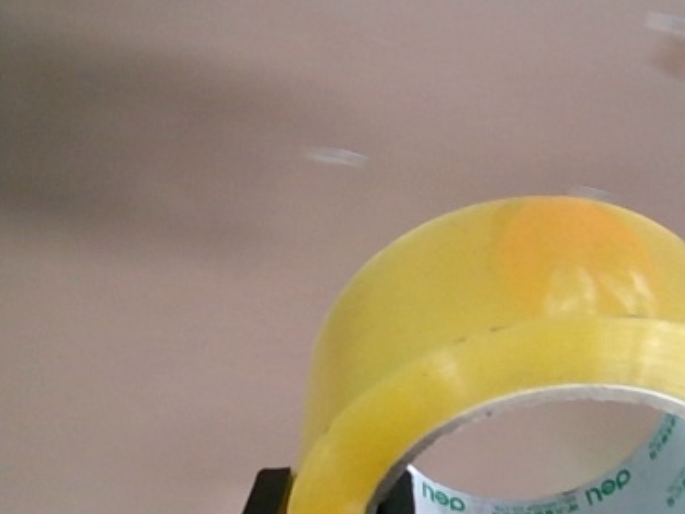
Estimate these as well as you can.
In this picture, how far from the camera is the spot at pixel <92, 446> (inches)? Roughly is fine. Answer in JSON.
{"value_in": 21}
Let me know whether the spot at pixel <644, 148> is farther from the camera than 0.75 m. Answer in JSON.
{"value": false}
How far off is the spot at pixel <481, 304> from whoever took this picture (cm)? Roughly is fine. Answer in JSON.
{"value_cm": 12}
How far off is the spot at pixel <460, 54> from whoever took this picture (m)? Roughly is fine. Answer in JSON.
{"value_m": 0.44}
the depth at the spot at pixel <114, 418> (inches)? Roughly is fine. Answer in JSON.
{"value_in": 21}
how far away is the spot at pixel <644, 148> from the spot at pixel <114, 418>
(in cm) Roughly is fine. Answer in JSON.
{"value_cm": 43}
